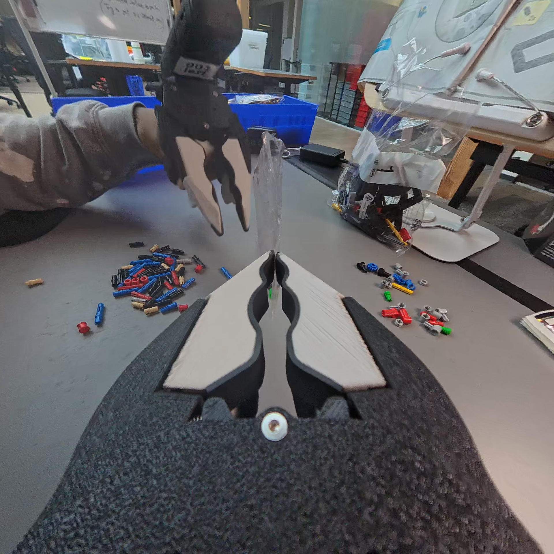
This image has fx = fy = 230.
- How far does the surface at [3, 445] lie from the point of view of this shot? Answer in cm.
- Somewhere near 14.7 centimetres.
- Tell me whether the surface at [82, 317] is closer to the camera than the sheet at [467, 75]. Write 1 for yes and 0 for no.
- 1
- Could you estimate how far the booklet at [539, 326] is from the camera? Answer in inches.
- Maybe 9.1 inches.
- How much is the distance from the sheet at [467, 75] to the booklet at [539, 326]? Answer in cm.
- I get 29.1 centimetres.
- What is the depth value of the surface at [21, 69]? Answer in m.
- Depth: 3.948 metres.
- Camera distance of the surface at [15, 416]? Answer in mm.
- Depth: 158 millimetres.
